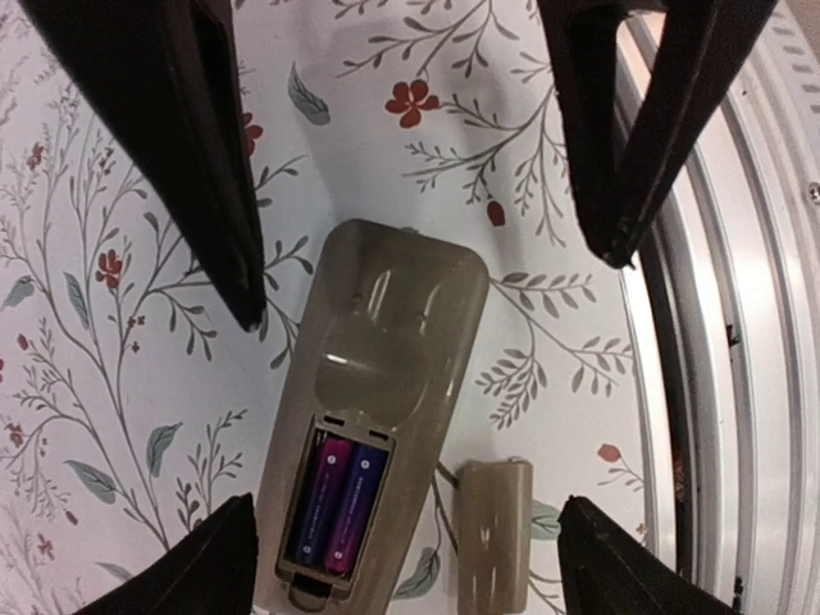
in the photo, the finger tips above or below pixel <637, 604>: above
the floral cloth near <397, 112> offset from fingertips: 0.00 meters left / 0.09 meters up / 0.09 meters forward
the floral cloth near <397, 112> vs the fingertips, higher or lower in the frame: higher
